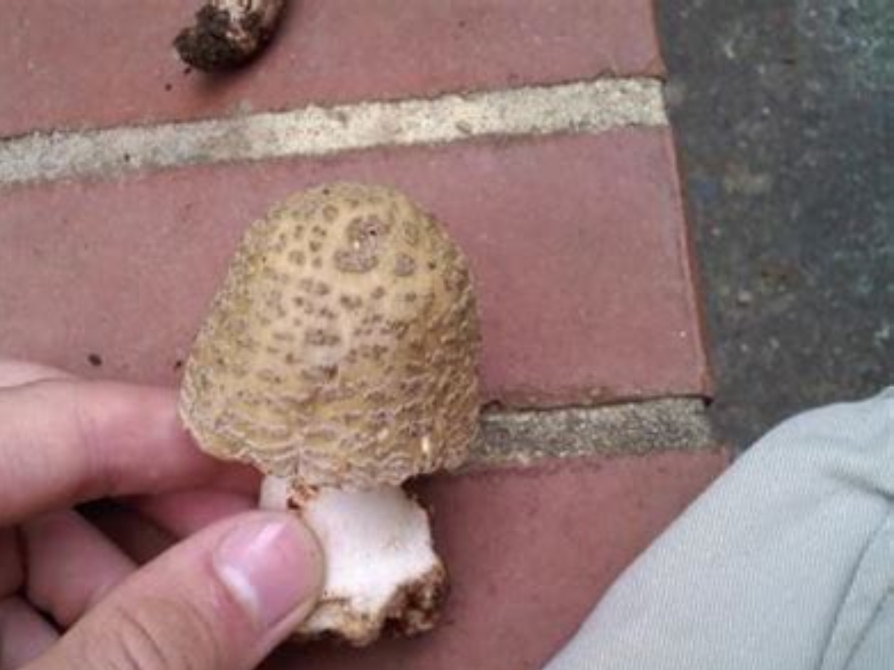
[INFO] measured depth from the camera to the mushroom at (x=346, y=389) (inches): 13.8
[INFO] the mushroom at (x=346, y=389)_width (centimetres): 5.1
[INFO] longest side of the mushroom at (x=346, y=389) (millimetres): 79
